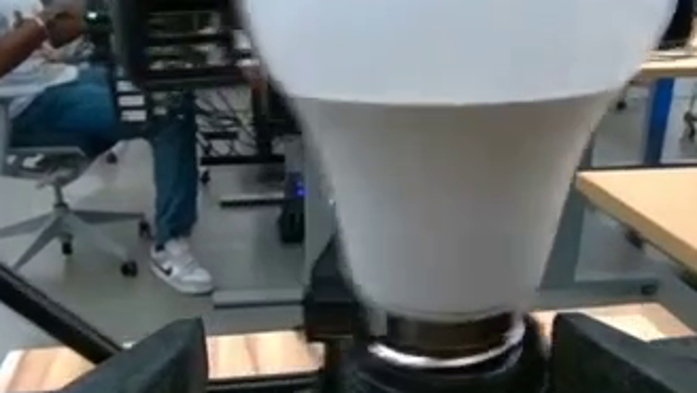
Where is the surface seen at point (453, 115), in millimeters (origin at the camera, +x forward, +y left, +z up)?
(89, -13, 10)

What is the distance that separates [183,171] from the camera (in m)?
2.19

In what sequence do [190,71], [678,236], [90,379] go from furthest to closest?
[678,236] > [190,71] > [90,379]

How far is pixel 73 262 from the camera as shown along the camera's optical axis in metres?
2.36

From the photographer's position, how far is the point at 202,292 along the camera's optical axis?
7.105 feet

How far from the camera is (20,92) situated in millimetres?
1974

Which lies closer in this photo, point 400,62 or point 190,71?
point 400,62

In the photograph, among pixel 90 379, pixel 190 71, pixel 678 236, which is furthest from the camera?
pixel 678 236

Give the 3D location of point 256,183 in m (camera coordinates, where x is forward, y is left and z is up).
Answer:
(3.049, 0.413, 0.054)

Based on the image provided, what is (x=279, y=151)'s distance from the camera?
3055mm

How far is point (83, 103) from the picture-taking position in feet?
6.70

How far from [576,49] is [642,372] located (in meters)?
0.04

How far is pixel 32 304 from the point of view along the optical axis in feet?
1.73

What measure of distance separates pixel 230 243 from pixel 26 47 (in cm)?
97.9

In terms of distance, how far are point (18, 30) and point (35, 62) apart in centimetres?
15.6

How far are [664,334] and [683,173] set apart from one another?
1.527 feet

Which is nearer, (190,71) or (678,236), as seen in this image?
(190,71)

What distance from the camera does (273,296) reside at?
217.7 centimetres

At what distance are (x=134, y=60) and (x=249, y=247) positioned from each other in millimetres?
2386

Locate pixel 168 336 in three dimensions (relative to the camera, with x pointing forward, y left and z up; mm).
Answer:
(96, 25, -20)

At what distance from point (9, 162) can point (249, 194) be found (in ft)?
3.55

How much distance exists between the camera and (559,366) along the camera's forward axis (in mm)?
107
